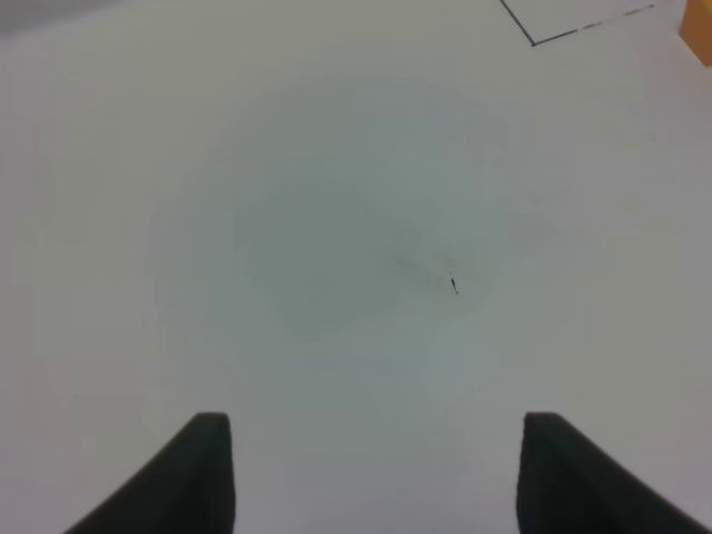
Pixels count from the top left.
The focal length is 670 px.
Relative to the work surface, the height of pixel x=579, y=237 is 0.0 centimetres.
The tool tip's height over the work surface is 22.5 centimetres.
